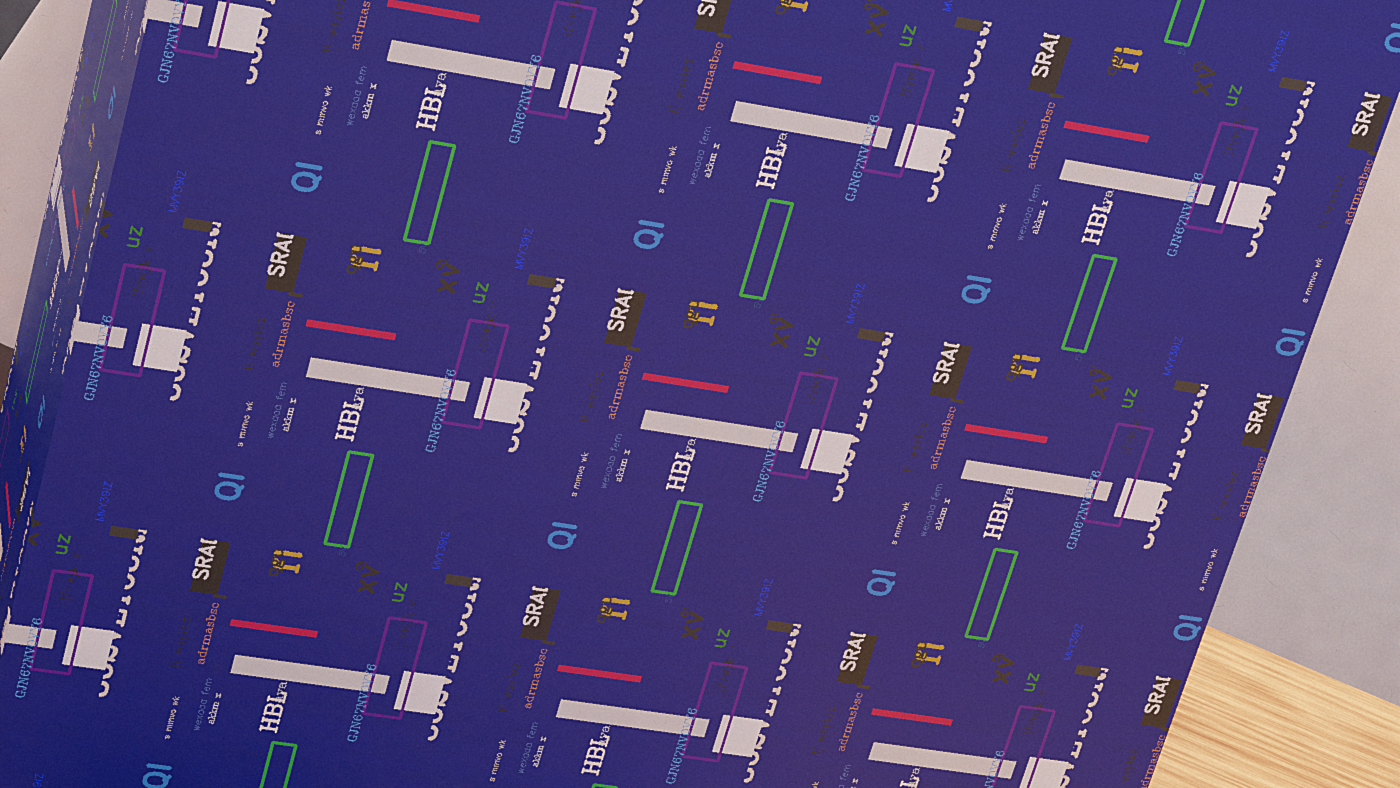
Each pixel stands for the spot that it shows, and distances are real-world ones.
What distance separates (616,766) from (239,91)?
141 mm

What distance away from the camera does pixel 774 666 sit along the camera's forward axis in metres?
0.749

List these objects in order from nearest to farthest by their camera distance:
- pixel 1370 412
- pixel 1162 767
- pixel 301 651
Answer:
pixel 301 651 < pixel 1162 767 < pixel 1370 412

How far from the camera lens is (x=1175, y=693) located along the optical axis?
767mm

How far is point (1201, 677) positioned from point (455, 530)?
1.157 feet

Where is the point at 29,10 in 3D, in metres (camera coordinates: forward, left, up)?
(0.828, 0.124, 0.071)

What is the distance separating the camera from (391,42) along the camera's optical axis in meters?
0.683

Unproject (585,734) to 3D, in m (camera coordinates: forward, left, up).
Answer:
(0.749, 0.019, -0.057)

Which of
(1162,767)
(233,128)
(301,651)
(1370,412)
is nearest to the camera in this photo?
(233,128)

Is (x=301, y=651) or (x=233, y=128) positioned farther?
(x=301, y=651)

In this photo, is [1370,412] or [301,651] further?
[1370,412]

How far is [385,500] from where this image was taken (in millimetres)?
721

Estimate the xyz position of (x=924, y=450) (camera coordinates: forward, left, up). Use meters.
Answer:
(0.735, -0.037, -0.009)

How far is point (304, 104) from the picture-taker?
26.99 inches

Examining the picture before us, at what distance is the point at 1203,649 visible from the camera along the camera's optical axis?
1052 mm

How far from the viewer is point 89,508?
0.712 m

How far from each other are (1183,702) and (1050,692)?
0.269m

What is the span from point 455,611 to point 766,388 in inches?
2.49

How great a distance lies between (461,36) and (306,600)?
102mm

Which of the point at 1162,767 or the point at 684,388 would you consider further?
the point at 1162,767

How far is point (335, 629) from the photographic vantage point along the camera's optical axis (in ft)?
2.397

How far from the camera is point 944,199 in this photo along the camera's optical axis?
0.713 m

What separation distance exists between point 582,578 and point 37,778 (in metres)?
0.095
